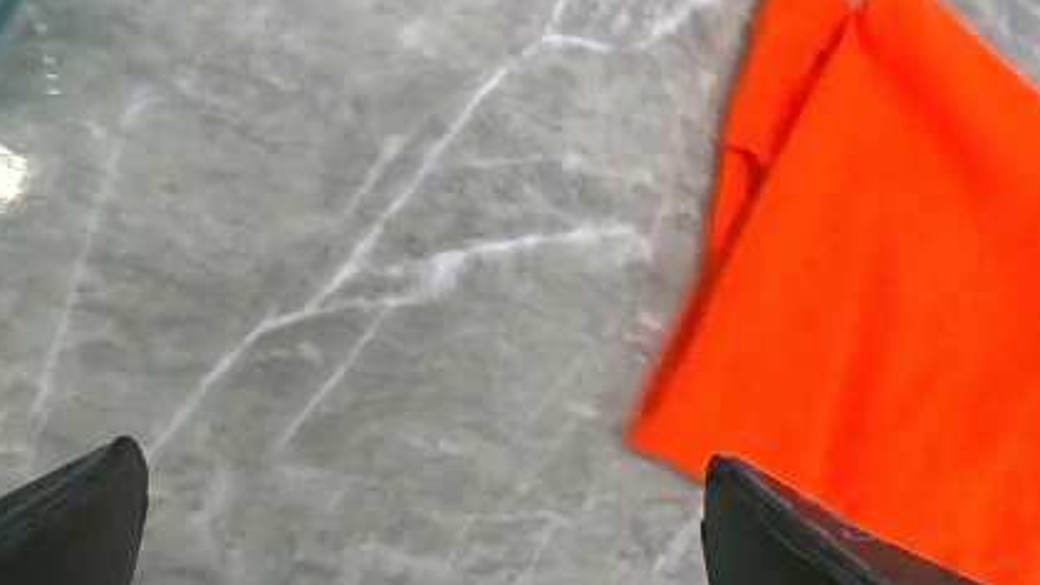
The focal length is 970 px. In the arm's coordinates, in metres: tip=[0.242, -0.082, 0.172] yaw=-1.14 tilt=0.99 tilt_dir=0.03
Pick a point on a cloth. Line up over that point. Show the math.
Cloth: pixel (922, 226)
Going straight down, the gripper lands at: (160, 413)
Gap right in the picture: about 0.314 m
Gap up in the picture: about 0.077 m
Picture right, in the arm's axes = (cos(yaw), sin(yaw)) = (cos(-1.14), sin(-1.14)) = (0.418, -0.909)
Picture up, in the arm's axes = (-sin(yaw), cos(yaw)) = (0.909, 0.418)
Move = gap right * picture right + gap up * picture up = 0.314 * (0.418, -0.909) + 0.077 * (0.909, 0.418) = (0.201, -0.253) m
Target = tip + move = (0.242, -0.082) + (0.201, -0.253) = (0.443, -0.335) m
Length of the move = sqrt(0.201^2 + (-0.253)^2) = 0.323 m
Lined up to begin with (within 0.02 m)? 0.323 >= 0.02, so no
